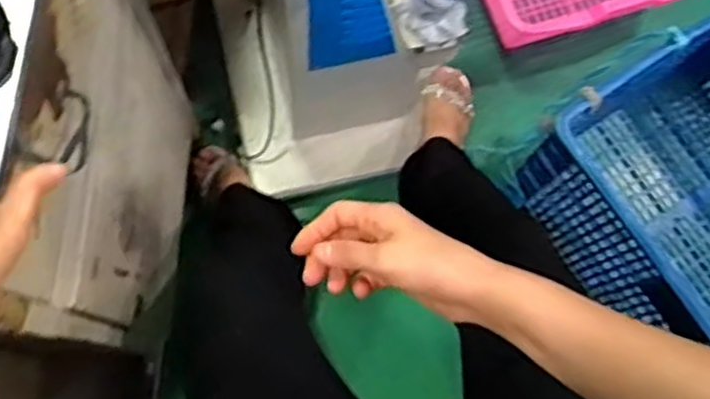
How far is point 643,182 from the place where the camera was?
1.334 m

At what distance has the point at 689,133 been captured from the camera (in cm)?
134.2

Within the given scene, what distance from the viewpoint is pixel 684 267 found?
1339 millimetres

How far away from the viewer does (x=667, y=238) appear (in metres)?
1.334

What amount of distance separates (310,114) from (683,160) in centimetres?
63.5

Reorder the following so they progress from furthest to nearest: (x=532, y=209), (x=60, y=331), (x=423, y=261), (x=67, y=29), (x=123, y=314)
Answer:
(x=532, y=209) → (x=123, y=314) → (x=60, y=331) → (x=67, y=29) → (x=423, y=261)

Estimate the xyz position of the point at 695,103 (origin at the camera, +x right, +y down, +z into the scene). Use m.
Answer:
(0.577, -0.166, 1.341)

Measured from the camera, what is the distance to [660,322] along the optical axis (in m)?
1.161

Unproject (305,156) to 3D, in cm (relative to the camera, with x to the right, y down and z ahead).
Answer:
(-8.0, -7.1, 125.4)

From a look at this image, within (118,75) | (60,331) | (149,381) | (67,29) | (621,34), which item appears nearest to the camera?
(67,29)

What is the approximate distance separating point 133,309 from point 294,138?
47.0cm

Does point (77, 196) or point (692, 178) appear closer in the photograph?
point (77, 196)

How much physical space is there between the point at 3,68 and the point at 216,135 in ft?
2.561

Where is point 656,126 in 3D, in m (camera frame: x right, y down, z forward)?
(0.509, -0.126, 1.336)

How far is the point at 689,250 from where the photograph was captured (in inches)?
52.83

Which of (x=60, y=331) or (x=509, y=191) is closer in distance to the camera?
(x=60, y=331)

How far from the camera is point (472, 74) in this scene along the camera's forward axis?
130.7 cm

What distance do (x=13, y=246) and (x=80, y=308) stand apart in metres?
0.300

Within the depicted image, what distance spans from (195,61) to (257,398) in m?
0.660

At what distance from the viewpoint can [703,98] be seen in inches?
52.67

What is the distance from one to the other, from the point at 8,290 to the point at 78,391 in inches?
22.44

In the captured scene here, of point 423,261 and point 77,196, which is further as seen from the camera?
point 77,196

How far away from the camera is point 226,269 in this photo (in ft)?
3.047
